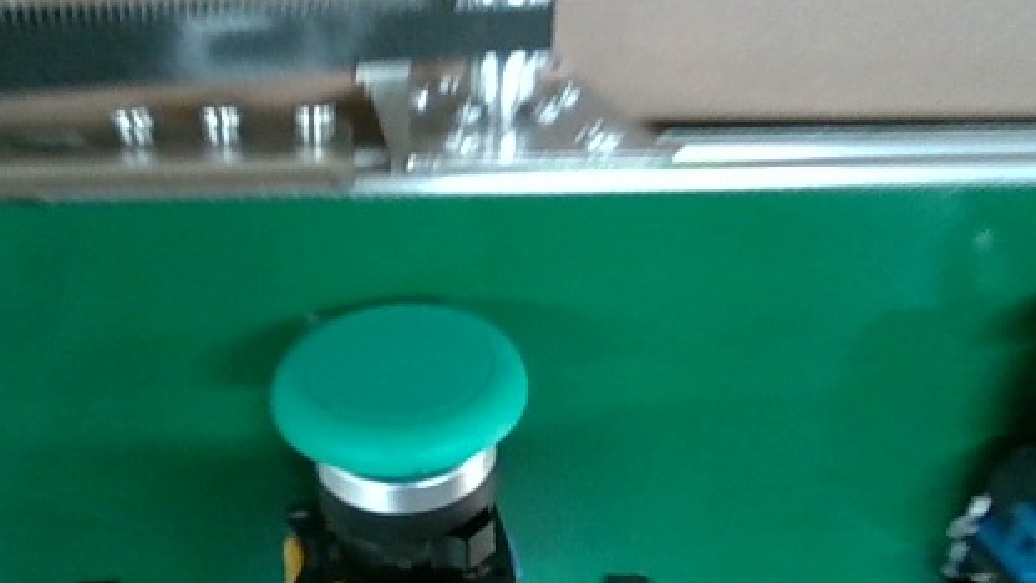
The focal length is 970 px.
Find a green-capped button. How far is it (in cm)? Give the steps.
Pixel: (394, 392)
Edge pixels: (272, 392), (526, 392)
Apparent span = 526 - 272 = 254 px
True span ≈ 4.1 cm
Distance from the camera = focal length * true span / apparent span = 970 * 4.1 / 254 = 15.7 cm
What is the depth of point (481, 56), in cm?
18.1
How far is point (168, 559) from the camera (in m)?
0.177
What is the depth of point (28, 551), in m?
0.174
